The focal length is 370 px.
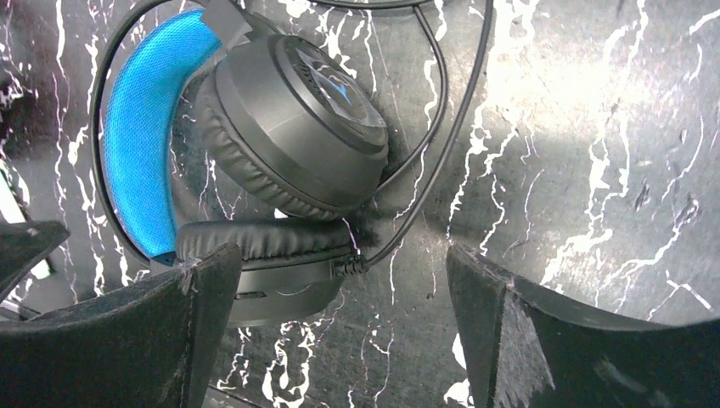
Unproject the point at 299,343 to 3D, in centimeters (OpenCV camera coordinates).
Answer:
(-4.8, 10.7, 28.8)

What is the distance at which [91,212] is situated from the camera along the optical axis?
0.34 m

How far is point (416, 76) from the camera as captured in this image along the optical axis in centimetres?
22.0

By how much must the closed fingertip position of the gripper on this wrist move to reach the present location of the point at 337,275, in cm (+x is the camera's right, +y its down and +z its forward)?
(-0.5, 1.9, 4.9)

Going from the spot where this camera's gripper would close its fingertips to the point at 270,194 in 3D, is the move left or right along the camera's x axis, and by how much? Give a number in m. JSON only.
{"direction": "left", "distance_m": 0.033}

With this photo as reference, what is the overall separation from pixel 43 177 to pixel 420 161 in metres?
0.37

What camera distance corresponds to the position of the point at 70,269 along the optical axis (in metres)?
0.37

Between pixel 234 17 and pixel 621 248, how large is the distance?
23.9 cm

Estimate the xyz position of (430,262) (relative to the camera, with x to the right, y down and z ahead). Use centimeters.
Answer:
(4.5, 3.5, 24.0)

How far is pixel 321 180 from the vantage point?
0.549 feet

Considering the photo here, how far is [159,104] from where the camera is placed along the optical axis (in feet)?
0.87

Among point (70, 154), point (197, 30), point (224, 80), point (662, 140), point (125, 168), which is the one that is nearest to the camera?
point (224, 80)

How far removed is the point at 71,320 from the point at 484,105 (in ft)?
0.68

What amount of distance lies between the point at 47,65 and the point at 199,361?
0.35 metres

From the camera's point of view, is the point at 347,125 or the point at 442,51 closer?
the point at 347,125

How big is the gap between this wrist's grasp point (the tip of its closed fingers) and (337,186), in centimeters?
3.6

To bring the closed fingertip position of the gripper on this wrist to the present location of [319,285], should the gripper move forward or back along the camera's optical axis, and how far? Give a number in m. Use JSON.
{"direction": "forward", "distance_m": 0.044}

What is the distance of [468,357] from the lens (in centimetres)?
12.1

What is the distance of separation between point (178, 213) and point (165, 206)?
0.089 ft

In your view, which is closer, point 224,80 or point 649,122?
point 224,80

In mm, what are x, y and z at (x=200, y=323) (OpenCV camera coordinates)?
(-49, 35, 111)

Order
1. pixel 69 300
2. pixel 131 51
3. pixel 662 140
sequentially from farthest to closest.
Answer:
pixel 69 300 > pixel 131 51 > pixel 662 140

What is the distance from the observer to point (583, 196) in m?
0.20

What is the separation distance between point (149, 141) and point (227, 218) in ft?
0.26

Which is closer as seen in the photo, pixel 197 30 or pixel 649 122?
pixel 649 122

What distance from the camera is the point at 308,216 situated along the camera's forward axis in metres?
0.18

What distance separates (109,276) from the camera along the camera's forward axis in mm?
349
